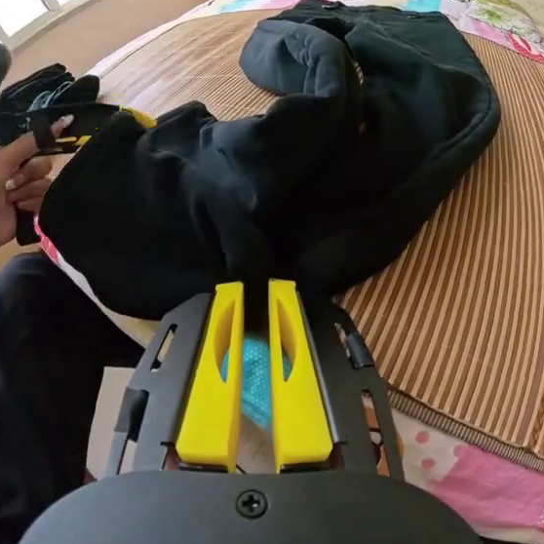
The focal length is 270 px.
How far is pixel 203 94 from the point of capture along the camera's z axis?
36.4 centimetres

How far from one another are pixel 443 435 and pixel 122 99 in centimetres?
72.1

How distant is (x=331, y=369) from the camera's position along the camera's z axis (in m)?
0.079

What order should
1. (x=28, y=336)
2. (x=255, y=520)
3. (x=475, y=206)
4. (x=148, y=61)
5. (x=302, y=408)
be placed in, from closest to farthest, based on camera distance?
(x=255, y=520) → (x=302, y=408) → (x=475, y=206) → (x=28, y=336) → (x=148, y=61)

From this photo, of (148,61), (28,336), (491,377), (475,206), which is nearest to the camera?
(491,377)

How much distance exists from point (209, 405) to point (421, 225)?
187 millimetres

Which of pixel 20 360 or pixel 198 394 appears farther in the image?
pixel 20 360

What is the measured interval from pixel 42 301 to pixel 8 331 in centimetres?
7.4

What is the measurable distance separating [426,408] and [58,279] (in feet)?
1.650

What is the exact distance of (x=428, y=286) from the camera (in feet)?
0.569

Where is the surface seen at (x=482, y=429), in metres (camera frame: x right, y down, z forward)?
(0.136, 0.095, 0.124)

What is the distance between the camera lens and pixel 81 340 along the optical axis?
344 millimetres

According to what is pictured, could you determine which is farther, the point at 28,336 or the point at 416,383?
the point at 28,336

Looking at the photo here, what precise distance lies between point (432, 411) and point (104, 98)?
811mm

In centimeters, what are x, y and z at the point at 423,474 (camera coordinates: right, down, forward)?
(10.4, 13.0, 13.4)

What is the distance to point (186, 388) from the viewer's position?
71mm

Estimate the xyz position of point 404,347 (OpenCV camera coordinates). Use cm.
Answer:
(8.5, 4.7, 16.0)

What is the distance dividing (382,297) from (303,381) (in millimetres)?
122

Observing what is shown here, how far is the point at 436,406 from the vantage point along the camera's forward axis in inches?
5.54

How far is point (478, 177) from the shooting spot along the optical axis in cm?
20.4

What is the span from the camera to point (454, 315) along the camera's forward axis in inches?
6.38

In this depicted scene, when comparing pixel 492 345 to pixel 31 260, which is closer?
pixel 492 345

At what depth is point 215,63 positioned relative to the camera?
424 millimetres
